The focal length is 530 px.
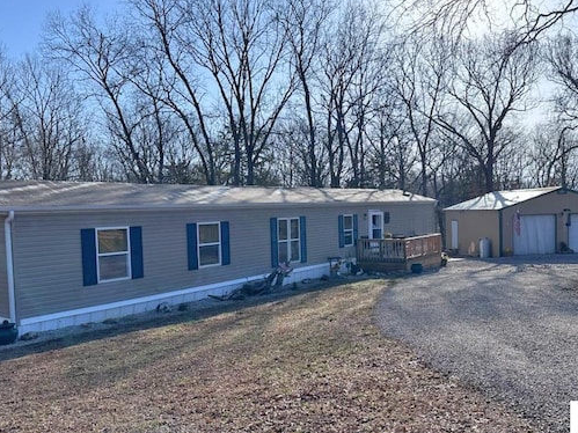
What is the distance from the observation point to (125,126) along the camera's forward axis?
100.0 ft

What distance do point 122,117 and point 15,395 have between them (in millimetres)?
26080

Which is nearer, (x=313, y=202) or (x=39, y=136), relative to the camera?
(x=313, y=202)

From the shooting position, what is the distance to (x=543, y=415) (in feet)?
13.7

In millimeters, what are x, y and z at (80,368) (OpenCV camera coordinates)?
(-2894, 2119, 7497)

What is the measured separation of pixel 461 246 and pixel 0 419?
22821 mm

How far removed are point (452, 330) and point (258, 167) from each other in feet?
83.1

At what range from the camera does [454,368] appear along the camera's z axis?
5.78 meters

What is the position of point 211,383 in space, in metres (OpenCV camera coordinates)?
(-0.87, 1.89, 6.03)

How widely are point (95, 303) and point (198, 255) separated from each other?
3.13 m

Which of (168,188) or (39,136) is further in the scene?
(39,136)

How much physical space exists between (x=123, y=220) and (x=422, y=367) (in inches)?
317

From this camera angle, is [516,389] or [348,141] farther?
[348,141]

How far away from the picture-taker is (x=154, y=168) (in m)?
34.8

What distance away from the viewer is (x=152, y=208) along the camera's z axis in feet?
40.6

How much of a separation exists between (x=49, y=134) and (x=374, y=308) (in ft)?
86.9

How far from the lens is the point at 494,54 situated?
49.5ft

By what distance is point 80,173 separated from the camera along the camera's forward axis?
109ft

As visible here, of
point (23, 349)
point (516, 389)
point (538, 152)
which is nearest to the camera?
point (516, 389)

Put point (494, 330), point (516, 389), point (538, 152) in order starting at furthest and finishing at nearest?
point (538, 152) → point (494, 330) → point (516, 389)

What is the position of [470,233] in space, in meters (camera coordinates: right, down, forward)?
(8.53, 0.79, 24.68)

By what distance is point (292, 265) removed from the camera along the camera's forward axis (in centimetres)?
1667

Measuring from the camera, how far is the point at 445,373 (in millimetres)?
5632
